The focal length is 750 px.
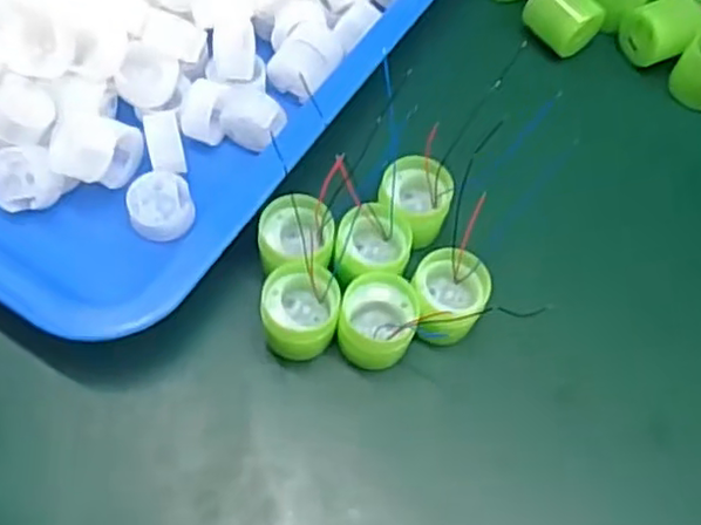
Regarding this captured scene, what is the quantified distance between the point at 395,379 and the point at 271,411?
0.164 feet

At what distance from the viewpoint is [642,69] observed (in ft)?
1.251

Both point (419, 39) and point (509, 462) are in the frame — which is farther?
point (419, 39)

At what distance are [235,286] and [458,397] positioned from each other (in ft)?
0.324

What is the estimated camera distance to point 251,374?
0.292 metres

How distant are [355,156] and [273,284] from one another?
0.082 m

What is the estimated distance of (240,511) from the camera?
0.269 meters

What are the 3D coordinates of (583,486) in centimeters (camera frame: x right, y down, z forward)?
(8.8, 8.5, 28.2)

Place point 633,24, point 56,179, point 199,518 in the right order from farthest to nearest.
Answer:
point 633,24, point 56,179, point 199,518

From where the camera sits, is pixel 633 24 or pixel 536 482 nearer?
pixel 536 482

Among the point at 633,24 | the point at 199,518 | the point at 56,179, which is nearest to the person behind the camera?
the point at 199,518

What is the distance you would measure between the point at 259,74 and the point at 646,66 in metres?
0.195

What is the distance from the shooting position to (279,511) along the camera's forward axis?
268 mm

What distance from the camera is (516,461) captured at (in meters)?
0.282

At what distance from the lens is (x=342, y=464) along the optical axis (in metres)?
0.277

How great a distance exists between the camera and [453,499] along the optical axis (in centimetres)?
27.3

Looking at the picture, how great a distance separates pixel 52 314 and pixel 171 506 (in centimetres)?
8.1

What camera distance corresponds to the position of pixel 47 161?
11.85 inches

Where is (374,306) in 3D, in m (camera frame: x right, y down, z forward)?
(0.009, 0.017, 0.288)

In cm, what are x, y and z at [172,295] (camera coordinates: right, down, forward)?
(-6.5, 1.2, 27.4)

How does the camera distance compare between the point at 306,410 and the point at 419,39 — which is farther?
the point at 419,39

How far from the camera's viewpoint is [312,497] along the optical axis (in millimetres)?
271

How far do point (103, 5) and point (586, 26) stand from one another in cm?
22.7
